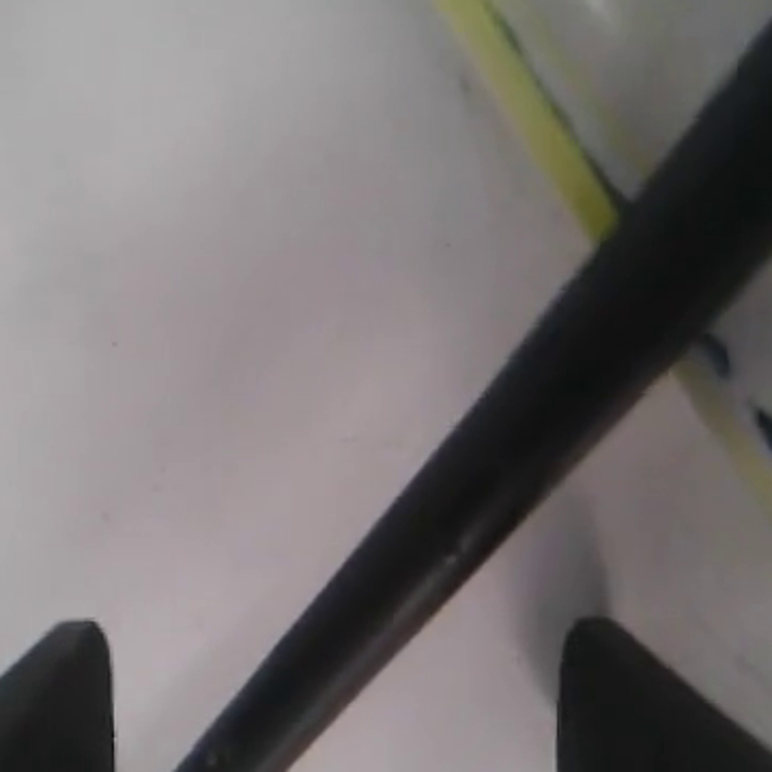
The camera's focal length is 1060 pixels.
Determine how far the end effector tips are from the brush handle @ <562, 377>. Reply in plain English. The straight-line distance between the gripper tips and the brush handle @ <562, 377> is 1.9 inches.
